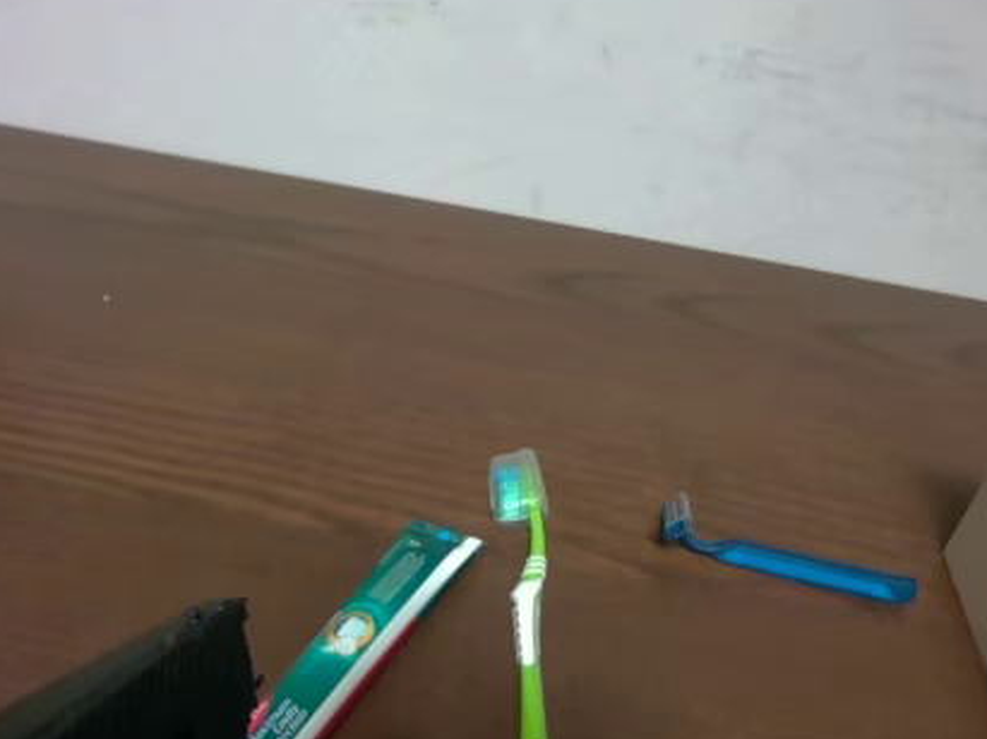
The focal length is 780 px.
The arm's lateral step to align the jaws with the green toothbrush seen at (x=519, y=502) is 0.038 meters left.
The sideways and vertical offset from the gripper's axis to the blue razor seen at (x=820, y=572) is 0.090 meters right and 0.156 meters down.
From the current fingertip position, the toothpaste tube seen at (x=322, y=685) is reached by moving 0.088 meters left, 0.123 meters down and 0.100 meters forward.
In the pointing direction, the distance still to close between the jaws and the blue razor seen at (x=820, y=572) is 0.188 meters.
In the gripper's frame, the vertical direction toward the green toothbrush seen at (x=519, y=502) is down.
